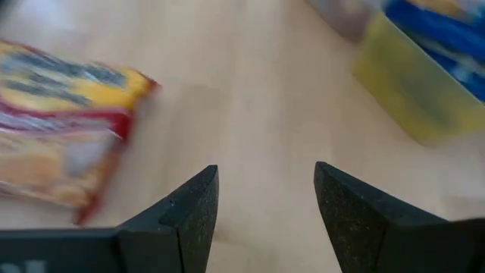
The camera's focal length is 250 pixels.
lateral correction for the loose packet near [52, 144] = Left
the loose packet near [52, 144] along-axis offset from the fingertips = 4.1 cm
